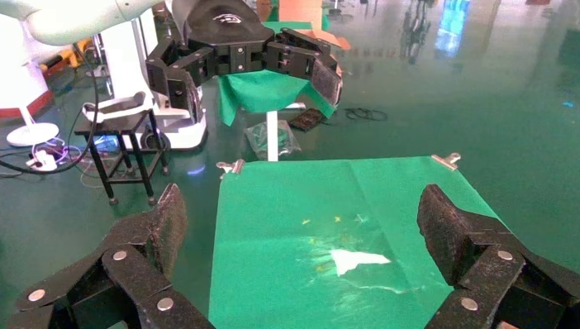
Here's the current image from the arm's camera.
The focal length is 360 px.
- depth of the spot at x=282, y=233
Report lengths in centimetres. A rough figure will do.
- Its depth is about 72 centimetres.
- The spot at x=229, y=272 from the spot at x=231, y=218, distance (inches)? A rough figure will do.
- ~6 inches
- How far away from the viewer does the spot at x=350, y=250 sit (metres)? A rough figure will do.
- Depth: 0.68 metres.
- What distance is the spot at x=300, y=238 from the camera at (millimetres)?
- Around 709 millimetres.
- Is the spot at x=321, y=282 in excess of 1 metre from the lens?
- Nope.
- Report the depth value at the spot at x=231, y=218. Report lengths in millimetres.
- Around 758 millimetres.
